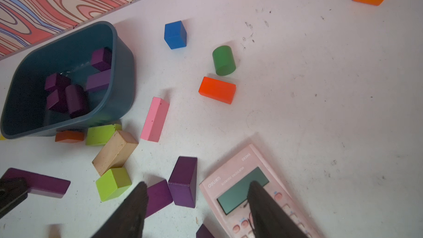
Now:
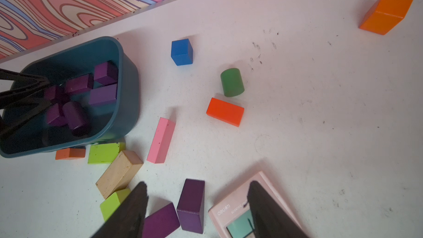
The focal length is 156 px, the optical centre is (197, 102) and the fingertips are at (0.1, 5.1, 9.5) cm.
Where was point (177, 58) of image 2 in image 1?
[170, 40]
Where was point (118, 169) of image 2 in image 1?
[113, 147]
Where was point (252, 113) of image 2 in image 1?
[244, 90]
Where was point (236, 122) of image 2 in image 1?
[228, 100]
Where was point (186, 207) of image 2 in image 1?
[177, 180]
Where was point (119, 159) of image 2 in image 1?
[114, 138]
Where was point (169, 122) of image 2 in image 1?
[161, 101]
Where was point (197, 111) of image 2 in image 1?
[190, 91]
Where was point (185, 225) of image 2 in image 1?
[177, 199]
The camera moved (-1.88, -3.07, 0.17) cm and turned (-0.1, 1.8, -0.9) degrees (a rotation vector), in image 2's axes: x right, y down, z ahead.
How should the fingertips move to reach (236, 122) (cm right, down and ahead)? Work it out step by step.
Same point in image 1: (228, 100)
Lens distortion: small, but non-square pixels can throw off triangulation
Estimated depth ≈ 22.0 cm
Right of the camera ≈ 5.6 cm
Down from the camera ≈ 2.7 cm
From the fingertips = (right, down, depth) − fingertips = (5.6, 2.7, 22.0) − (0.1, 5.1, 9.5) = (5.5, -2.4, 12.5) cm
Between the fingers? no
